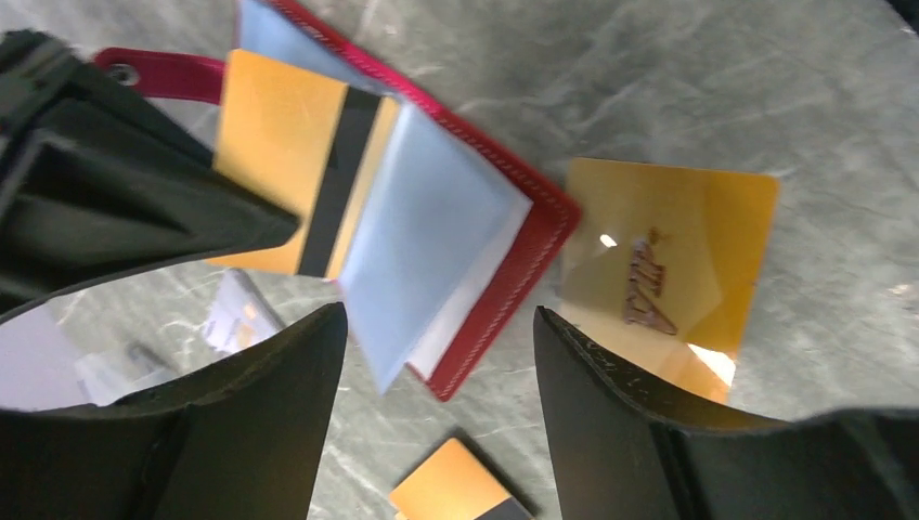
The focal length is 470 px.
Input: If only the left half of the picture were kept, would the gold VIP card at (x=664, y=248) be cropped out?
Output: yes
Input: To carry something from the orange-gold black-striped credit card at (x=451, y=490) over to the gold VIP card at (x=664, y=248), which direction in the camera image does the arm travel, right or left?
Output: right
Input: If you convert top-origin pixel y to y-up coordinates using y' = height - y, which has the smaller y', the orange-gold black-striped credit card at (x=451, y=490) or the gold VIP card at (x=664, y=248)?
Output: the orange-gold black-striped credit card
